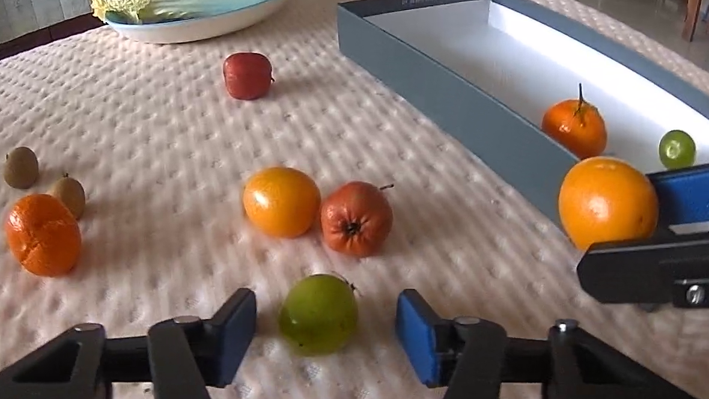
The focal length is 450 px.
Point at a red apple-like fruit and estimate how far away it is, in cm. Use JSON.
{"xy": [356, 218], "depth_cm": 17.9}
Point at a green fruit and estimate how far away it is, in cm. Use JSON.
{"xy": [318, 321], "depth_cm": 14.5}
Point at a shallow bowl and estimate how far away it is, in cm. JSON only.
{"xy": [209, 26], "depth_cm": 37.0}
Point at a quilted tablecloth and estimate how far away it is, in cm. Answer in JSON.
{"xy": [149, 119], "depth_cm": 29.1}
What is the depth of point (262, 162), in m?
0.25
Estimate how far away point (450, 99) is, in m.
0.25
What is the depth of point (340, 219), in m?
0.18
